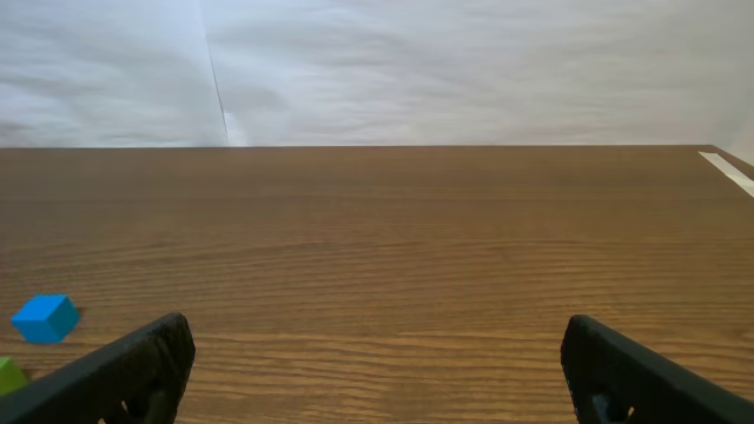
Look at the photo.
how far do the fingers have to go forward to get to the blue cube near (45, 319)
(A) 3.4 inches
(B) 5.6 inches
(B)
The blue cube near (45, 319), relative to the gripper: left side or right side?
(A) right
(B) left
(B)
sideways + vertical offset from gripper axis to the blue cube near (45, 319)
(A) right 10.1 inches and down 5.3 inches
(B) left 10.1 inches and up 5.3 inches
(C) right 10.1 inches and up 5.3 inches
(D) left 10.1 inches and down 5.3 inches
(D)
